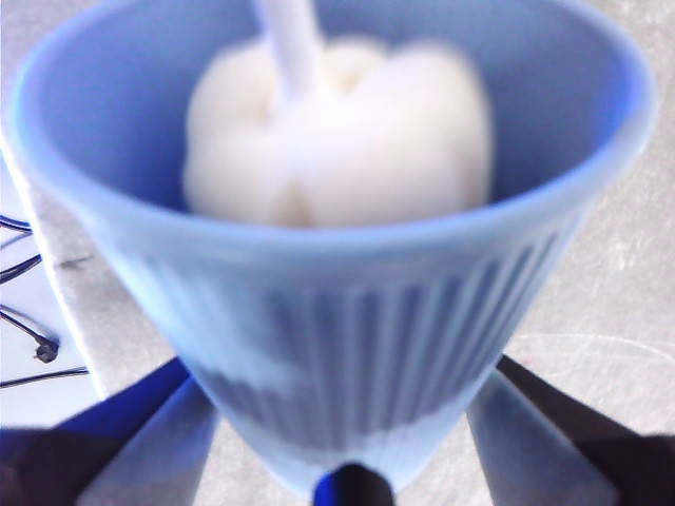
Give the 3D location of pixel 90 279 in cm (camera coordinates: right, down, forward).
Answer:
(-8.7, 1.0, 16.3)

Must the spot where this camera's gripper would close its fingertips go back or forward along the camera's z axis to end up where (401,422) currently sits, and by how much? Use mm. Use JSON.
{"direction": "back", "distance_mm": 49}

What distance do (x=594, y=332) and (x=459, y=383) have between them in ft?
1.099

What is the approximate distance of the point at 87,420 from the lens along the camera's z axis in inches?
2.84

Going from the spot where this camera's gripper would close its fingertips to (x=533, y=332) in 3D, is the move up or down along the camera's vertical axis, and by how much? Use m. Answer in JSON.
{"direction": "down", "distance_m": 0.029}

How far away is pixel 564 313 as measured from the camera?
33.1 centimetres

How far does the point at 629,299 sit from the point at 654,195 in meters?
0.094

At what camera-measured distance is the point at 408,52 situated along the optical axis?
0.107 metres

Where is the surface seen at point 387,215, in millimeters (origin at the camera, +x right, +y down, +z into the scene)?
(10, -8, 110)

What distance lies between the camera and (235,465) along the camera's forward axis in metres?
0.054

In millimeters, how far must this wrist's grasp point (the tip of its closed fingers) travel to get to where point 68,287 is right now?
97

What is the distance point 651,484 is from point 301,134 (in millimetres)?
92

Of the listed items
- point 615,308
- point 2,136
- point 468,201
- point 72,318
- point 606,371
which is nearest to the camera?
point 468,201

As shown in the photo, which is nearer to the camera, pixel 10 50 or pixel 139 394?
pixel 139 394

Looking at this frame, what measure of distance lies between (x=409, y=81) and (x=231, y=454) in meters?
0.087

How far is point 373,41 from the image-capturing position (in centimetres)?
10.8

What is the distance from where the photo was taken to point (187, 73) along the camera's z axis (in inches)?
3.83

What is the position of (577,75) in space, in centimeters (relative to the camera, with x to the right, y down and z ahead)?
(4.0, -3.1, 8.3)

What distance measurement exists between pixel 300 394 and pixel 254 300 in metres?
0.024

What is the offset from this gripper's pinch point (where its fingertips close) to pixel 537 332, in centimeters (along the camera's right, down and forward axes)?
(13.0, 2.9, 19.1)

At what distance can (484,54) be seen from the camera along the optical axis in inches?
3.82

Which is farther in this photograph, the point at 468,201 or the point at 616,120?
the point at 468,201

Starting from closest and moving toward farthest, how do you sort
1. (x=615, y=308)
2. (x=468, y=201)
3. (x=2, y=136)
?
1. (x=468, y=201)
2. (x=2, y=136)
3. (x=615, y=308)

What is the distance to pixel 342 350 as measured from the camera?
66 mm

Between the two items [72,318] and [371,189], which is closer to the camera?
[371,189]

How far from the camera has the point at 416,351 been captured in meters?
0.068

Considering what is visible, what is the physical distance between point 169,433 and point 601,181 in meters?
0.078
